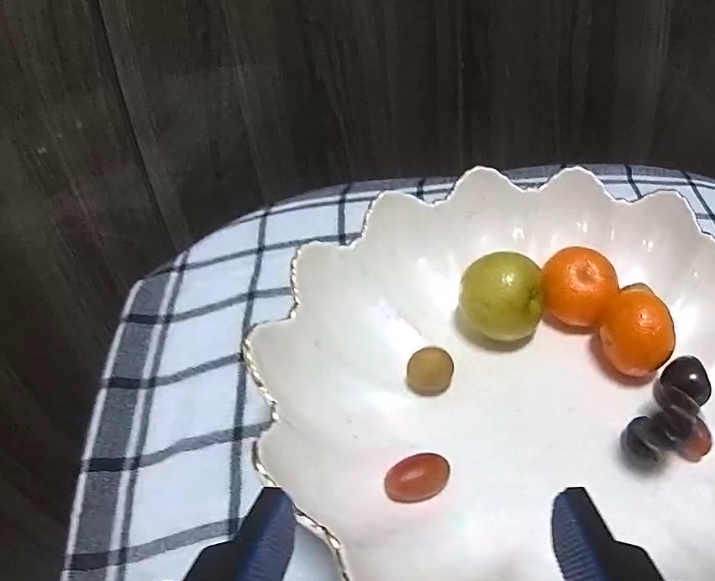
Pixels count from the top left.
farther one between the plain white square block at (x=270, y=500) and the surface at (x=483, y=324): no plain white square block visible
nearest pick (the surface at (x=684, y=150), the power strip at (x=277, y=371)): can't see any power strip
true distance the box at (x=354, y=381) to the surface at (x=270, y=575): not in frame
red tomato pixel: (x=417, y=476)
